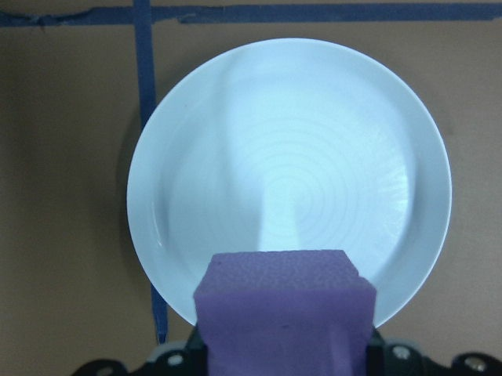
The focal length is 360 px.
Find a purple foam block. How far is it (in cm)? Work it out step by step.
Location: (285, 309)
Opposite edges: (196, 312), (373, 312)
Size in the image = 373 − 196 = 177 px
True size ≈ 5.8 cm
Distance = focal length × true size / size in the image = 360 × 5.8 / 177 = 11.8 cm
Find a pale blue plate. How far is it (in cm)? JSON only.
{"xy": [290, 173], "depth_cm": 22.9}
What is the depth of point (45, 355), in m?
0.254
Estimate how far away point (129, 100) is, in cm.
22.3
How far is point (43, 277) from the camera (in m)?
0.244
